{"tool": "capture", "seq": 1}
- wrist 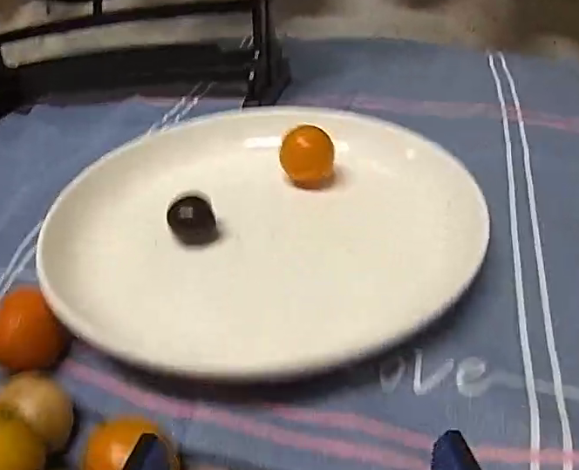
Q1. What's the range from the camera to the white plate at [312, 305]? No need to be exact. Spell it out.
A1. Twenty-seven centimetres

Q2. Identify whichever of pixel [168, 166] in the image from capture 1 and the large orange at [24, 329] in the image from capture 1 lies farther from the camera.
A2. Pixel [168, 166] in the image from capture 1

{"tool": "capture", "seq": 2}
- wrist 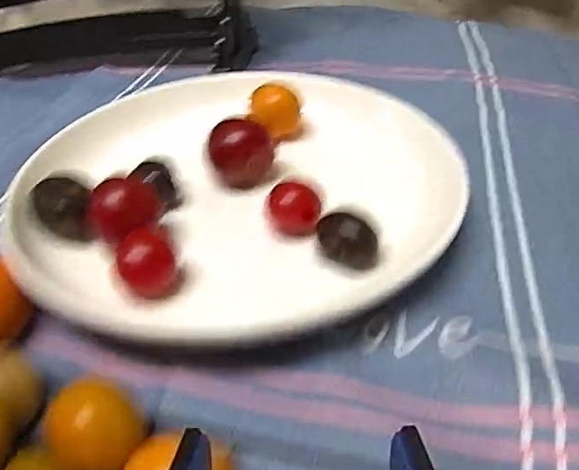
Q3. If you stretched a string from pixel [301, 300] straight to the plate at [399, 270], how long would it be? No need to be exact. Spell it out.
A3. Five centimetres

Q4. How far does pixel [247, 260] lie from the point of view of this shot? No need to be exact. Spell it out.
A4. Twenty-seven centimetres

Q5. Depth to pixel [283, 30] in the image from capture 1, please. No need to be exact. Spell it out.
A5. One hundred thirteen centimetres

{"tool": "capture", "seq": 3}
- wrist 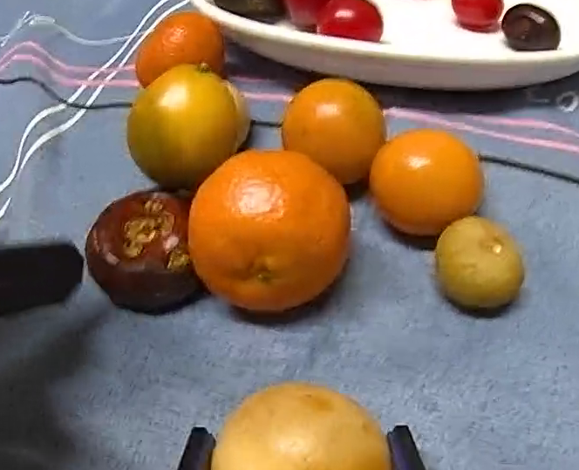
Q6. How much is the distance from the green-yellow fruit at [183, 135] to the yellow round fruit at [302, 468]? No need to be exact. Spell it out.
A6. Eleven centimetres

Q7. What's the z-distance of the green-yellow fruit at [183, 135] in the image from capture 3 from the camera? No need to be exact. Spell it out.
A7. Sixteen centimetres

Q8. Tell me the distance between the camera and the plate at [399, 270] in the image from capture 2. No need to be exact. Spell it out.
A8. Twenty-two centimetres

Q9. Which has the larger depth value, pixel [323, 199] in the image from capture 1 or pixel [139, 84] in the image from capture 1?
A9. Pixel [139, 84] in the image from capture 1

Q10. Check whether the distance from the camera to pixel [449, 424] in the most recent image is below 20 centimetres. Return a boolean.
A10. True

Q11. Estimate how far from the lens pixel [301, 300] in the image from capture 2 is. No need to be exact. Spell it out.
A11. Twenty-four centimetres

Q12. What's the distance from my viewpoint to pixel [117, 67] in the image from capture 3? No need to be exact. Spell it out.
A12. Twenty-eight centimetres

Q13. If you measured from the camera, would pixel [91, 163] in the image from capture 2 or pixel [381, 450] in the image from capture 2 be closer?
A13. Pixel [381, 450] in the image from capture 2

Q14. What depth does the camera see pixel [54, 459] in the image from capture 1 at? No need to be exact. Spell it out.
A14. Twenty centimetres

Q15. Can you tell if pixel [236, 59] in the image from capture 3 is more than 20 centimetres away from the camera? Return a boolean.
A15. True

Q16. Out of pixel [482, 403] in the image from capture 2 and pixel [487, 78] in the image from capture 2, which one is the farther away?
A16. Pixel [487, 78] in the image from capture 2

